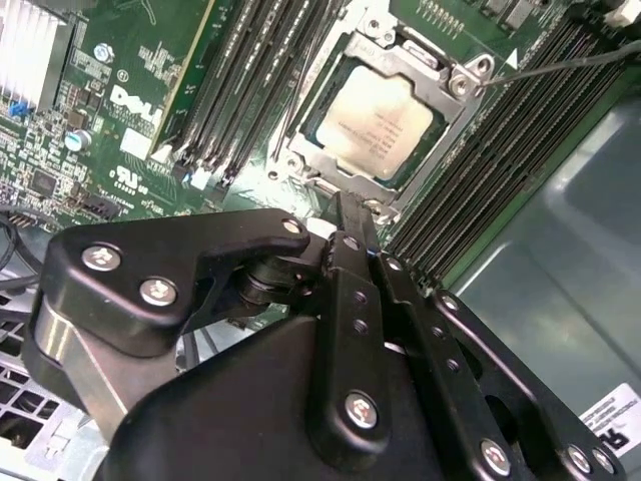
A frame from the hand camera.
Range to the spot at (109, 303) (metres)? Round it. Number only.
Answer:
0.06
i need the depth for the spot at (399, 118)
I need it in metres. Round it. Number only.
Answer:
0.18
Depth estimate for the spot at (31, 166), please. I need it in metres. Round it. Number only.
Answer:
0.21
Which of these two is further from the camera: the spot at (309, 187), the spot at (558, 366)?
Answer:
spot at (309, 187)
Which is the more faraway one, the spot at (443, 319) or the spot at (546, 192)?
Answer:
spot at (546, 192)
